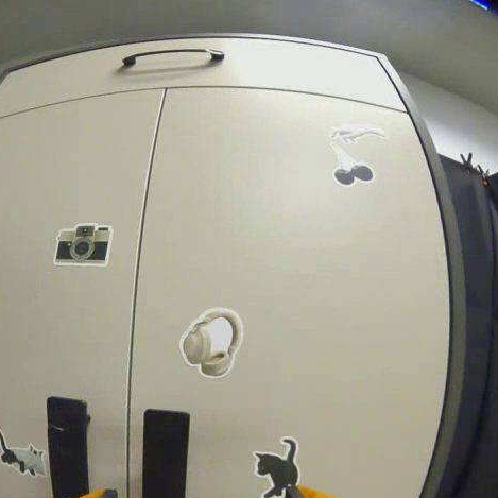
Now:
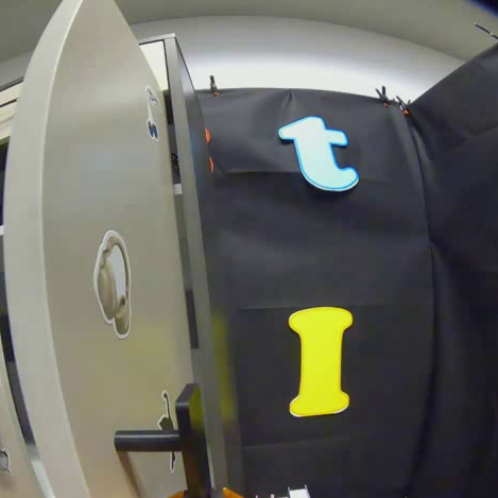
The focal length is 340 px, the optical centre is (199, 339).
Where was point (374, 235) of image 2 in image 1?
hidden
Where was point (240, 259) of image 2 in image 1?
hidden
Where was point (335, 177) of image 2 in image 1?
hidden
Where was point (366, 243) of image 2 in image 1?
hidden
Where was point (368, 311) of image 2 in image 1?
hidden
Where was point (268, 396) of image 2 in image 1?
hidden
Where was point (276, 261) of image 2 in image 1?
hidden
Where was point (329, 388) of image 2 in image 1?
hidden
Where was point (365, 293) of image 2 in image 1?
hidden
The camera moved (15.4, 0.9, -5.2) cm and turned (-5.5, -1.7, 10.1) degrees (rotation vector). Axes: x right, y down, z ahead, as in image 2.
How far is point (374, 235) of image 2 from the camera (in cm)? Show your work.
In image 1: hidden, so can't triangulate
Depth ~ 51.4 cm
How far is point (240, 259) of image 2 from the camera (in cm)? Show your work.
In image 1: hidden, so can't triangulate
Depth ~ 51.7 cm
